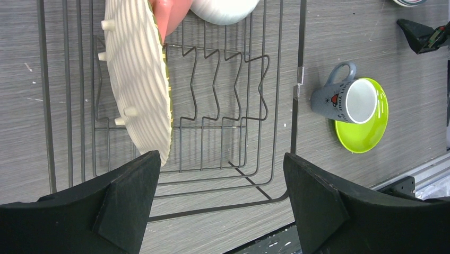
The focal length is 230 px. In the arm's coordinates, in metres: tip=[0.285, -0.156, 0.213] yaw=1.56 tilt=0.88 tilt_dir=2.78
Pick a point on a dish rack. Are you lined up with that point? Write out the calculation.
Dish rack: pixel (221, 63)
Where the gripper would land if lowered straight down: (169, 132)
Offset right in the picture ≈ 0.077 m
Offset up in the picture ≈ 0.103 m
Picture right, in the arm's axes = (cos(yaw), sin(yaw)) = (cos(1.56), sin(1.56)) = (0.011, 1.000)
Picture up, in the arm's axes = (-sin(yaw), cos(yaw)) = (-1.000, 0.011)
Move = offset right · picture right + offset up · picture up = 0.077 · (0.011, 1.000) + 0.103 · (-1.000, 0.011) = (-0.102, 0.078) m
Target = tip + move = (0.285, -0.156) + (-0.102, 0.078) = (0.183, -0.078) m
Length of the move = √((-0.102)² + 0.078²) = 0.128 m
Lined up (within 0.02 m)? 0.128 ≥ 0.02, so no
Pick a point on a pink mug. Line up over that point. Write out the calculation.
Pink mug: pixel (174, 14)
Where the gripper would land if lowered straight down: (169, 132)
Offset right in the picture ≈ -0.012 m (as if seen from straight overhead; perspective puts the point's pixel right of the landing spot)
Offset up in the picture ≈ 0.122 m
Picture right, in the arm's axes = (cos(yaw), sin(yaw)) = (cos(1.56), sin(1.56)) = (0.011, 1.000)
Picture up, in the arm's axes = (-sin(yaw), cos(yaw)) = (-1.000, 0.011)
Move = offset right · picture right + offset up · picture up = -0.012 · (0.011, 1.000) + 0.122 · (-1.000, 0.011) = (-0.122, -0.011) m
Target = tip + move = (0.285, -0.156) + (-0.122, -0.011) = (0.163, -0.167) m
Length of the move = √((-0.122)² + (-0.011)²) = 0.122 m
Already lined up (within 0.02 m)? 0.122 ≥ 0.02, so no
